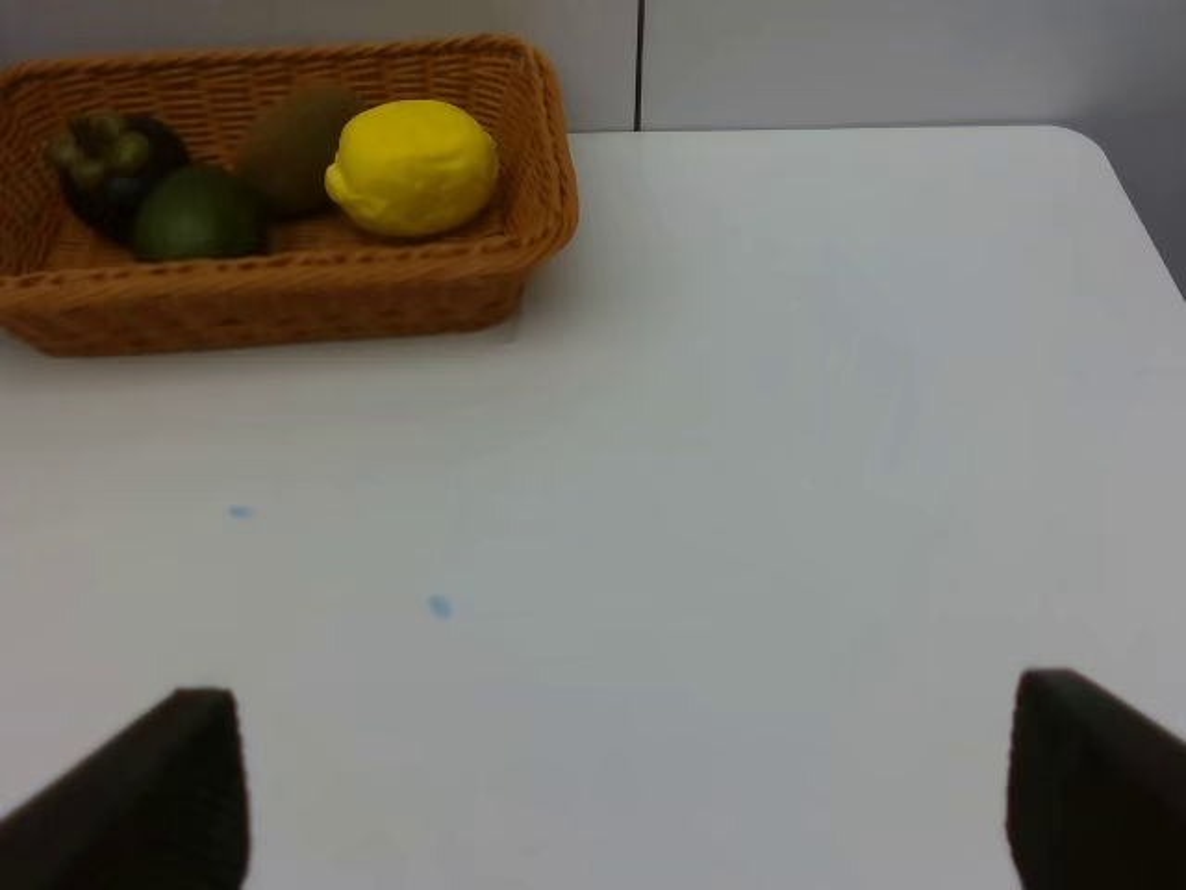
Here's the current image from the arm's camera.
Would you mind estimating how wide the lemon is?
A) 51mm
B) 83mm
B)
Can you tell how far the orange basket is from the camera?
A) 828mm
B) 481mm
B)
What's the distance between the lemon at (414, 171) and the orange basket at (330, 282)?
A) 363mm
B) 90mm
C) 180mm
B)
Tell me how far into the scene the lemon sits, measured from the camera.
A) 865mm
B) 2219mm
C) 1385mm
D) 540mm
D)
